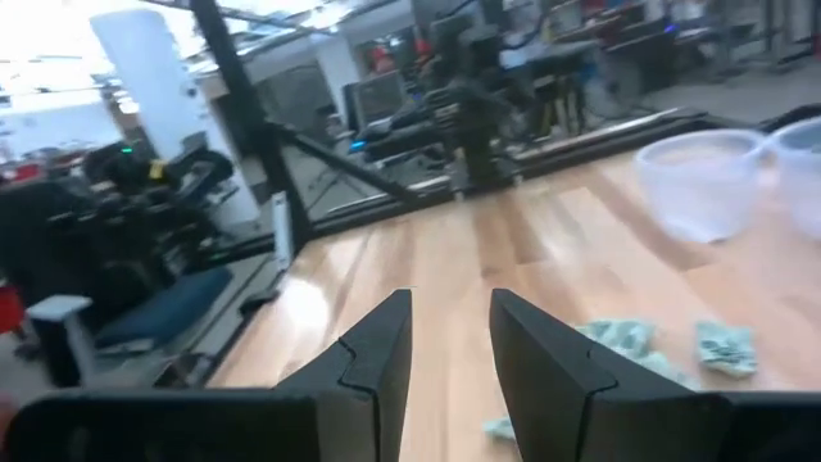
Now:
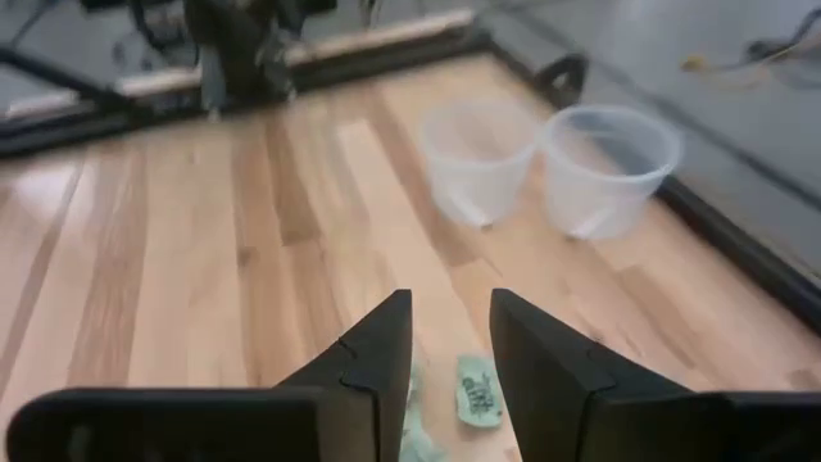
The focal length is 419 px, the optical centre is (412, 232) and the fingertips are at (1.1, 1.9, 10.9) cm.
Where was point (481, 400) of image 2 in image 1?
[726, 356]
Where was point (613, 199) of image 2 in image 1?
out of view
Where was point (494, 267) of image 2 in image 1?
[728, 268]
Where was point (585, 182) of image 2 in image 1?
out of view
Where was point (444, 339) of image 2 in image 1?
[678, 318]
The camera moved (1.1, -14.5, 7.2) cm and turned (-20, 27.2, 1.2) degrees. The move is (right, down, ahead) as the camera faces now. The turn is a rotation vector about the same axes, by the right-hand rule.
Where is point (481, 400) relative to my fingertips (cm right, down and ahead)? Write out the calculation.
Same point in image 1: (726, 356)
Lens distortion: small
With the camera's turn undone = (726, 356) rotated by (20, -27.2, -1.2) degrees = (478, 192)
Parallax in y = 192 − 400 = -208 px
Pixels from centre = 192 − 232 = -40 px
Depth = (focal length × move down − pixels from centre × move ahead) ÷ parallax = (419 × (-14.5) − (-40) × 7.2) ÷ (-208) = (-6075.5 − (-288)) ÷ (-208) = -5787.5 ÷ (-208) = 27.8 cm
Right of the camera = (x − centre x) × depth ÷ focal length = (481 − 412) × 27.8 ÷ 419 = 4.6 cm
Down from the camera = (y − centre y) × depth ÷ focal length = (400 − 232) × 27.8 ÷ 419 = 11.1 cm
From the fingertips = (right, down, depth) − fingertips = (4.6, 11.1, 27.8) − (1.1, 1.9, 10.9) = (3.5, 9.2, 16.9) cm
Between the fingers? no
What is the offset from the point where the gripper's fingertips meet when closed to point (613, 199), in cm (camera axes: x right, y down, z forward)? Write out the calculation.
Same point in image 1: out of view, so can't triangulate
Depth ≈ 32.9 cm
Right of the camera ≈ 16.0 cm
Down from the camera ≈ -2.6 cm
From the fingertips = (right, down, depth) − fingertips = (16.0, -2.6, 32.9) − (1.1, 1.9, 10.9) = (14.9, -4.5, 22.0) cm
Between the fingers? no
